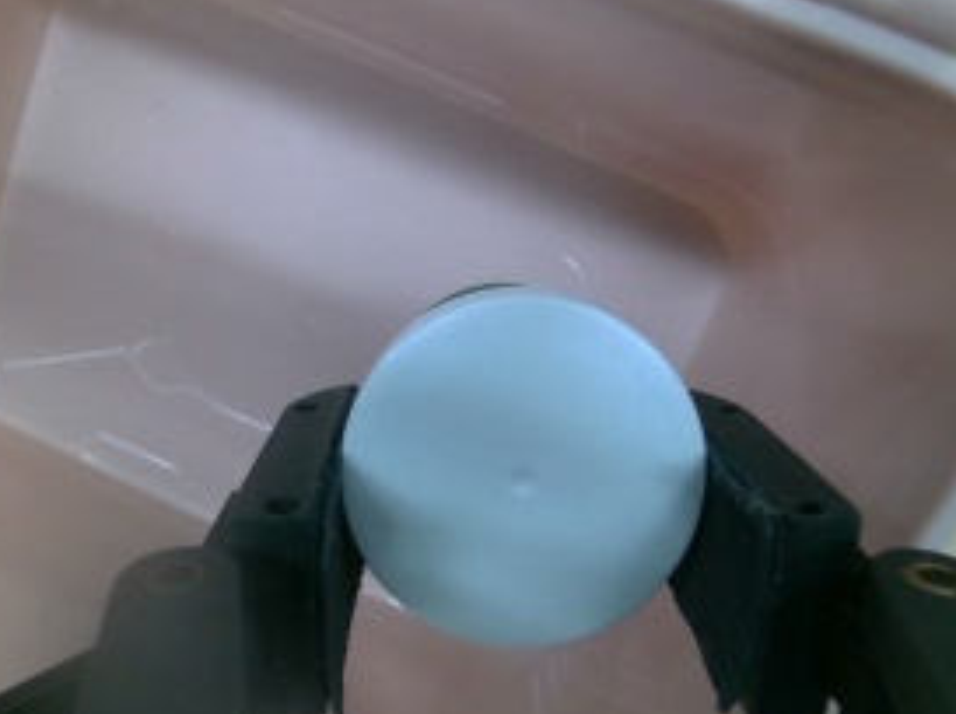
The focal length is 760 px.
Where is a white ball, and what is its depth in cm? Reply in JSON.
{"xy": [527, 470], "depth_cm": 8.6}
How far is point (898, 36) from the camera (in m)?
0.079
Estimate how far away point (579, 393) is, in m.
0.085
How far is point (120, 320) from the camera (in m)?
0.231
